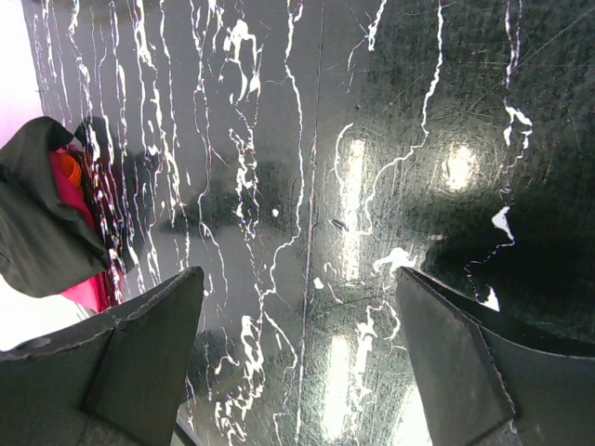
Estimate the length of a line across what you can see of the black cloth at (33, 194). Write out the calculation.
Real span ≈ 21.1 cm
Edges: (16, 134), (62, 291)
Span in the image = √((62 - 16)² + (291 - 134)²) = 164 px
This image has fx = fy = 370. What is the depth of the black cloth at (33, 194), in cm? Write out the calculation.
Distance = focal length × real span / span in the image = 370 × 21.1 / 164 = 47.6 cm
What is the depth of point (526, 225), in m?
0.123
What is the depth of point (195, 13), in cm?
22.9
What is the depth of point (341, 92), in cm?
16.4
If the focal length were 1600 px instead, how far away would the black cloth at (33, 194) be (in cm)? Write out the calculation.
Distance = focal length × real span / span in the image = 1600 × 21.1 / 164 = 205.9 cm
